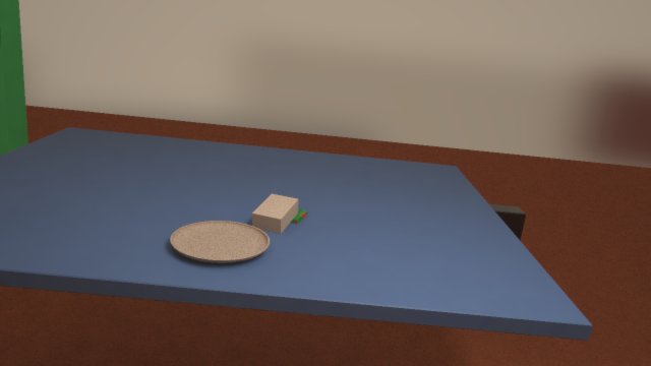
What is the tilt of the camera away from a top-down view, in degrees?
73

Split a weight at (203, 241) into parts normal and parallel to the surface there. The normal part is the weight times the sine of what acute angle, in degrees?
90

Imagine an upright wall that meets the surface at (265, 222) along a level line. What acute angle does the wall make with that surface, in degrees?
7

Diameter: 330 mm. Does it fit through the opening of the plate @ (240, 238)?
Nope.

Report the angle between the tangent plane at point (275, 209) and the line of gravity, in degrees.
82

